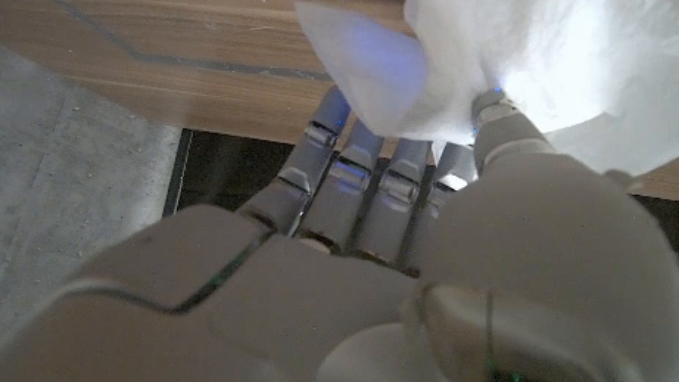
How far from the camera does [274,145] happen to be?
2.212 ft

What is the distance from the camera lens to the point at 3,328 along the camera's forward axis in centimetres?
55.8

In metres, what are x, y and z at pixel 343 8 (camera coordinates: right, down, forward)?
(0.005, -0.121, 0.236)

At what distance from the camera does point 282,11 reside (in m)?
0.26

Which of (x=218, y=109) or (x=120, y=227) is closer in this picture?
(x=218, y=109)

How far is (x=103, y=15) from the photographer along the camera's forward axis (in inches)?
13.56

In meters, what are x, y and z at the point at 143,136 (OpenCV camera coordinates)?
(-0.370, -0.098, 0.706)

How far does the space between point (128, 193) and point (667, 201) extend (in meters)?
0.92

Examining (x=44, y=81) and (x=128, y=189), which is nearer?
(x=44, y=81)

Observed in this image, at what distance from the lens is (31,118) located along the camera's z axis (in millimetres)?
550

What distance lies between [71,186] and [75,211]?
0.04 metres

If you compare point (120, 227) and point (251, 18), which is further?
point (120, 227)

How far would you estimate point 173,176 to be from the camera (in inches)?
29.29

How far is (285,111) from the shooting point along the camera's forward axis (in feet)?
1.54

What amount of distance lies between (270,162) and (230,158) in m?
0.09

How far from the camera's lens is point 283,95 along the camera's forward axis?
415 millimetres

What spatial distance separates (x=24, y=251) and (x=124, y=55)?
34.0 cm

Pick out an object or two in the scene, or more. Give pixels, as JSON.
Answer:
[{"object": "tissue", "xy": [563, 42]}]
